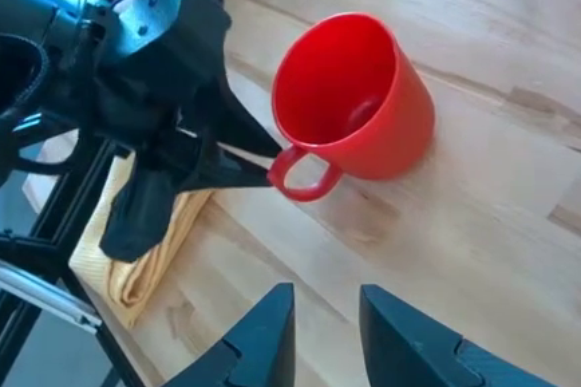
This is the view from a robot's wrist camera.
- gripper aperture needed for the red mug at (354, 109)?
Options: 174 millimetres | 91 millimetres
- 91 millimetres
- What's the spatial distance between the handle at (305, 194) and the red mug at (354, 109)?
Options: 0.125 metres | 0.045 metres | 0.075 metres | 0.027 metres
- 0.075 metres
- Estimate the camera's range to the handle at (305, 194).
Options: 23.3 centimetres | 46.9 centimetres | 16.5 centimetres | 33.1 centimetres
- 33.1 centimetres
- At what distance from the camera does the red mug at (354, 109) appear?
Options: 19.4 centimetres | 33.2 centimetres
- 33.2 centimetres
